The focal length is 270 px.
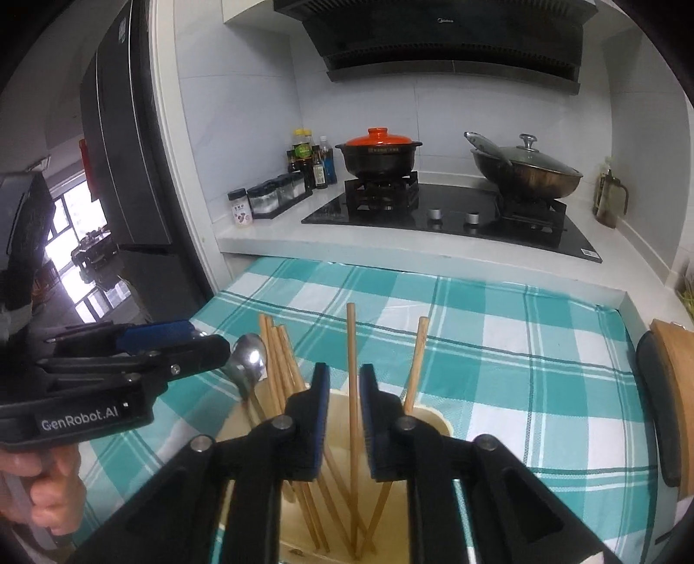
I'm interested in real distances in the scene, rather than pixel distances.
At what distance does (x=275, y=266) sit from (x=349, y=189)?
310 mm

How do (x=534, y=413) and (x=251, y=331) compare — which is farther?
(x=251, y=331)

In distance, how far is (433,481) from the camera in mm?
52

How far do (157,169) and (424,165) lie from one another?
0.891m

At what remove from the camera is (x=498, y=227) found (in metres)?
0.514

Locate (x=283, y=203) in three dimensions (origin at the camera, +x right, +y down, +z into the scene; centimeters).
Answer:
(-18.4, -30.5, 79.1)

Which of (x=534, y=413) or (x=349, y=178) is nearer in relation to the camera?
(x=534, y=413)

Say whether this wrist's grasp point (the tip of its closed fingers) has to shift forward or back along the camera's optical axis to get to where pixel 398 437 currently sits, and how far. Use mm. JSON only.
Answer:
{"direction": "back", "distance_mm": 58}

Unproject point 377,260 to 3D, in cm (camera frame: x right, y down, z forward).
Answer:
(7.0, -7.9, 52.2)

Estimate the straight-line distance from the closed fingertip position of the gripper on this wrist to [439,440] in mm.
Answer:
68

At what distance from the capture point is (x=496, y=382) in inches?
11.45

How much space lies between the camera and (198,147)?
555 mm

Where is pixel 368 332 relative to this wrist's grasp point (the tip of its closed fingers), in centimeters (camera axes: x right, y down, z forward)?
(3.8, 1.3, 27.4)

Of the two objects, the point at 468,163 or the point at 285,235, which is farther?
the point at 468,163

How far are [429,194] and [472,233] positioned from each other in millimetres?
296

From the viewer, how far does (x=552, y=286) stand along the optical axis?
14.96 inches

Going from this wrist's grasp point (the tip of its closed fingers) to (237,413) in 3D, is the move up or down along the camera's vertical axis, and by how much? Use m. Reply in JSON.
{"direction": "down", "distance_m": 0.051}

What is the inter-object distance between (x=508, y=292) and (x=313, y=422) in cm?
46.2

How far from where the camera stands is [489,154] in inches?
14.91

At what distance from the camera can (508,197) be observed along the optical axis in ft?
1.794

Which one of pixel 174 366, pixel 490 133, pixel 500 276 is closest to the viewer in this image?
pixel 174 366

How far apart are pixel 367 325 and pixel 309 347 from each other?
0.096 meters

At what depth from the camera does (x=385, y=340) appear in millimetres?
382

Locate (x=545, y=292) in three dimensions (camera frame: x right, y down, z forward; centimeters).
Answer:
(37.7, -1.4, 38.9)

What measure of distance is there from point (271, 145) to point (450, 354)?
0.870 m

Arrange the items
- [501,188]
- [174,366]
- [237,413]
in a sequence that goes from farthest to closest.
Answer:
[501,188] → [237,413] → [174,366]

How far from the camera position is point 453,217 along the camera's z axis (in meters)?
0.575
